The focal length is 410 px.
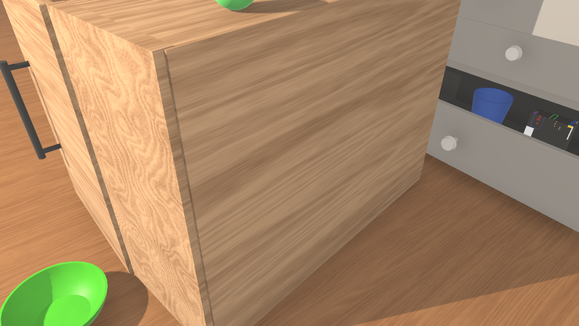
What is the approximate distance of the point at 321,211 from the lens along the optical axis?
0.54m

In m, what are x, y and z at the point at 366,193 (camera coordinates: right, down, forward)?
(0.117, 0.047, 0.620)

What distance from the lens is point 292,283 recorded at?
558 millimetres

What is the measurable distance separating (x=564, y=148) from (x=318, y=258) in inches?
20.96

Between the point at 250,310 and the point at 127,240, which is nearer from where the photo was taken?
the point at 250,310

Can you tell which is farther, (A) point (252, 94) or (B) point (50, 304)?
(B) point (50, 304)

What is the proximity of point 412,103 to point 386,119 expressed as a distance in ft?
0.24

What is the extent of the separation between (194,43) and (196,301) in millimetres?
279

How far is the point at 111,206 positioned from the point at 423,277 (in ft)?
1.44

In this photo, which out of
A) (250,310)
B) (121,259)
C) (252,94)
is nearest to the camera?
(252,94)

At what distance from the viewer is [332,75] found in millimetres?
430

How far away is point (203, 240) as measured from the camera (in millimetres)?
383

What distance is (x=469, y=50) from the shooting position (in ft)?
2.71

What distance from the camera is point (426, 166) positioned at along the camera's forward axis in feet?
2.67

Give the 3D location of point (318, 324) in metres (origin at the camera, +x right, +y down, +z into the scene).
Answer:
(0.037, 0.208, 0.525)

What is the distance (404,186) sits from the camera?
0.74m

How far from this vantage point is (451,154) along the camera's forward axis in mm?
772

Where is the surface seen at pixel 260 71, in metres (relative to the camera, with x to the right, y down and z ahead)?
(-0.025, -0.079, 0.349)

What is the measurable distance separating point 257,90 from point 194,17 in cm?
7.9

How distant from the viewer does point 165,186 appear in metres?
0.36

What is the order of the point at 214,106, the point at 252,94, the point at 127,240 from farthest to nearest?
the point at 127,240, the point at 252,94, the point at 214,106

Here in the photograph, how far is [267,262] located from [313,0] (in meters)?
0.29

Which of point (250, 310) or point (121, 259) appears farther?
point (121, 259)
